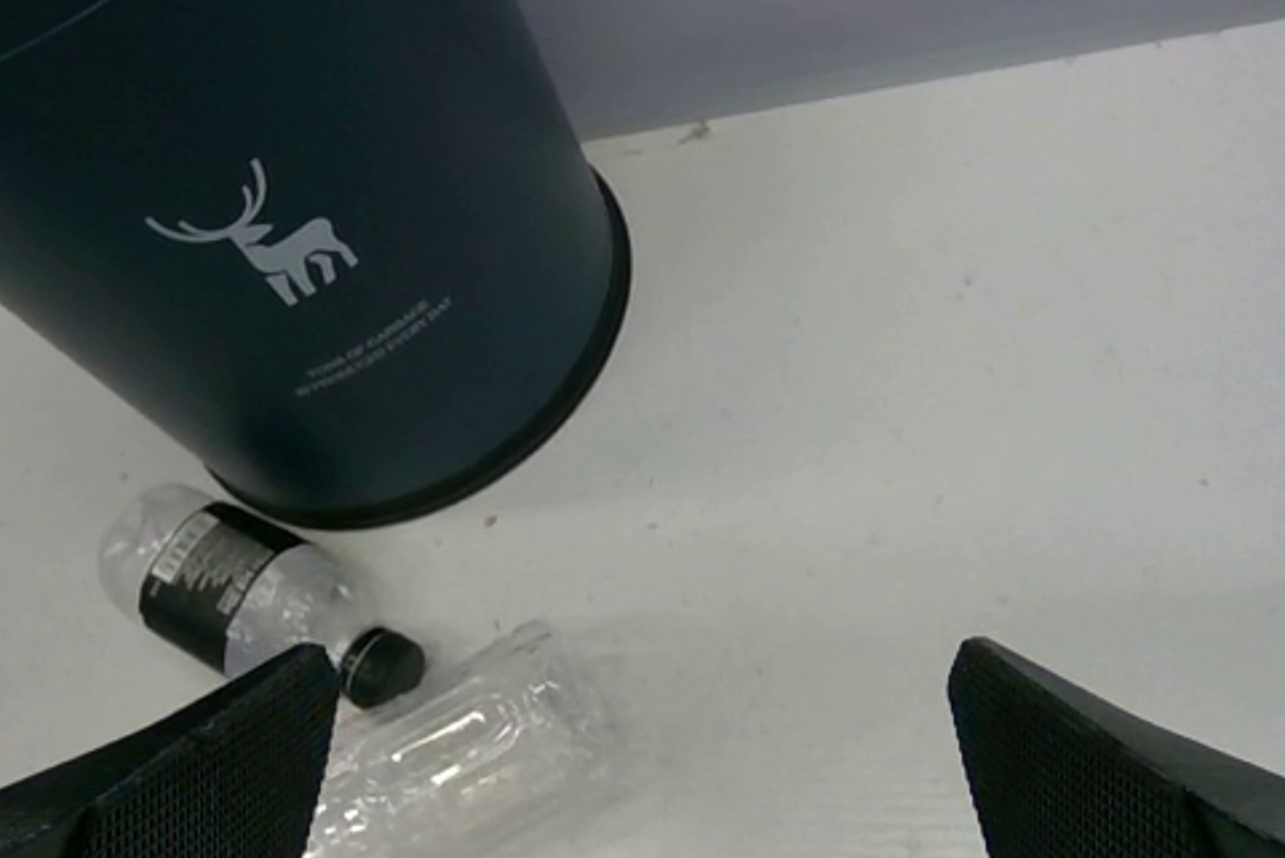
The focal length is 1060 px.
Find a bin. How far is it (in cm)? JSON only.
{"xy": [223, 116], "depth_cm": 28.0}
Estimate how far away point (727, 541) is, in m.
0.41
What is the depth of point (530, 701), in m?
0.35
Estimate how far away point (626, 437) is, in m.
0.44
